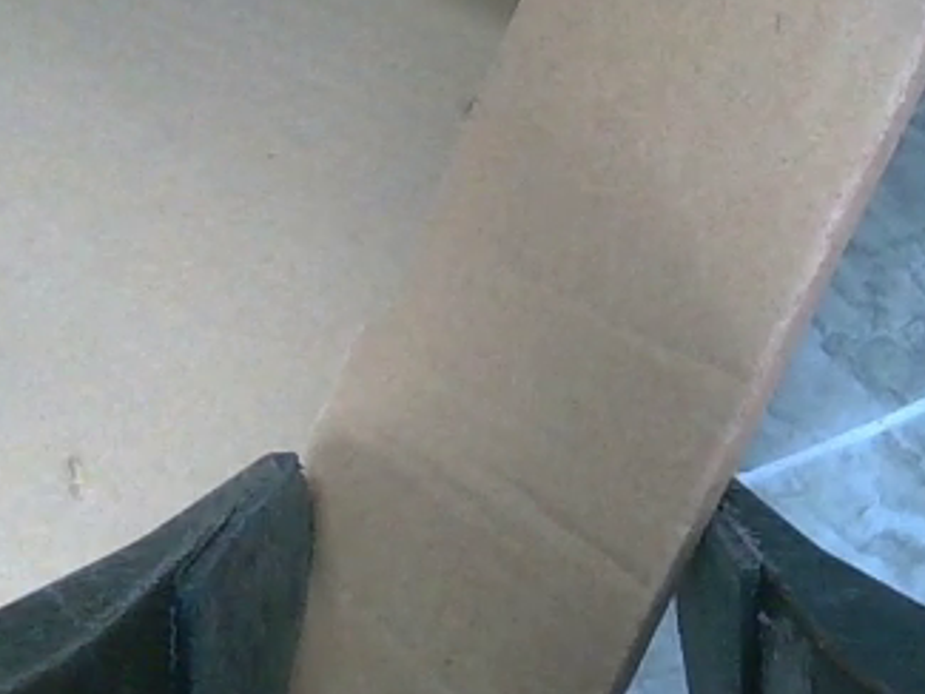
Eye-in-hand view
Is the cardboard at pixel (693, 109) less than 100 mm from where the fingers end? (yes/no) yes
